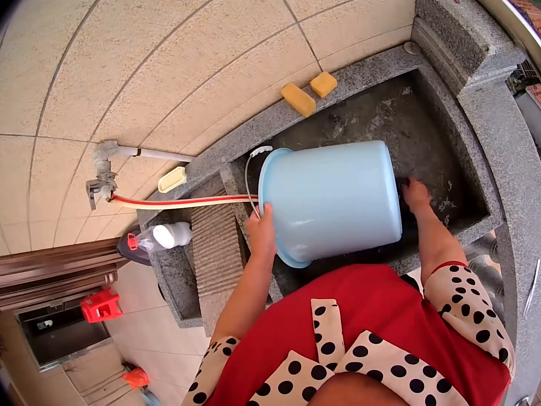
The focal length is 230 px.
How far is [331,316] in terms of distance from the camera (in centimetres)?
25.0

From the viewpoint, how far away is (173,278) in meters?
0.911

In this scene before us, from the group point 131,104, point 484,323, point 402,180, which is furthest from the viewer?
point 402,180

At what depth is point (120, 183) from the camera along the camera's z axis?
2.106 ft

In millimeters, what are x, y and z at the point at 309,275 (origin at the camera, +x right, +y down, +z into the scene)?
(125, 239, 714)

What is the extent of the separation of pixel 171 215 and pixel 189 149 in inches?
21.95

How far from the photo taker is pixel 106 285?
8.561 ft

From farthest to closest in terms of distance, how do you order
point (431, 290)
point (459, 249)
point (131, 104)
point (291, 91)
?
point (291, 91)
point (131, 104)
point (459, 249)
point (431, 290)

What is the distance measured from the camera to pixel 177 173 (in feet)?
2.341

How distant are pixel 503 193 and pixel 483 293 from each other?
35.8 centimetres

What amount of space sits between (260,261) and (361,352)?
276 mm

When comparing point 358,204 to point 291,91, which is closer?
point 358,204

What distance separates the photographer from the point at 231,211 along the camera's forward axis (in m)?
0.783

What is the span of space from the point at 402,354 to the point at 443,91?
589 mm

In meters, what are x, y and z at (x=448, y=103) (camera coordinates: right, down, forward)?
(0.433, -0.255, 0.394)

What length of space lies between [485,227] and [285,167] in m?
0.543

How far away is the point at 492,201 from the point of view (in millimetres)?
353

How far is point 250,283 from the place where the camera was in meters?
0.410

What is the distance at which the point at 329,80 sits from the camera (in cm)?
49.7

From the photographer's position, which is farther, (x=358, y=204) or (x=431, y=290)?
(x=358, y=204)

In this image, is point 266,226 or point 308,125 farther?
point 308,125

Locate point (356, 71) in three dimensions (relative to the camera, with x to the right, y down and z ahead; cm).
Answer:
(21.7, -35.4, 49.6)

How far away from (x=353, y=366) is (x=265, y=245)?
0.306m
